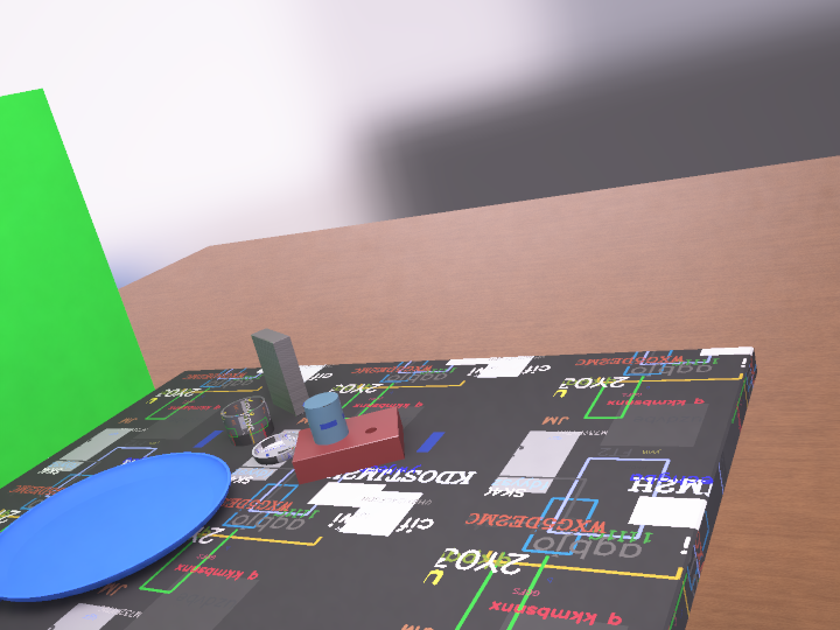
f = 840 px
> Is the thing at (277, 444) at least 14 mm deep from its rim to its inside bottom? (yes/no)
No
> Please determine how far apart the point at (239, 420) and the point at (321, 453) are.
148 mm
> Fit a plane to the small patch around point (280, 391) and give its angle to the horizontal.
90 deg
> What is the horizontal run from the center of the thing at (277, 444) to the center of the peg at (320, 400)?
78 mm
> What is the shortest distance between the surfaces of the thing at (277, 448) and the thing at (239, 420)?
22 mm
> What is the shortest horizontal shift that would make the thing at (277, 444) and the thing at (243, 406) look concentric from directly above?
72 mm
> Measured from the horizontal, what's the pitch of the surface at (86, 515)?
0 deg
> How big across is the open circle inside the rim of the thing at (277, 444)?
48 mm
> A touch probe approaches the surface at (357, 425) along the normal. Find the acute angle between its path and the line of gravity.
0 deg
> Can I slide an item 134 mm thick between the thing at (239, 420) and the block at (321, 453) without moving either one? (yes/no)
No
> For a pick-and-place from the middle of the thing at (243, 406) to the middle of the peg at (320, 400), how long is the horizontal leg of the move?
147 mm
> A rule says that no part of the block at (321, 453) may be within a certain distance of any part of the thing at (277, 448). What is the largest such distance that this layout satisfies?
4 mm
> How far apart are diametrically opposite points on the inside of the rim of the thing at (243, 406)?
44 mm
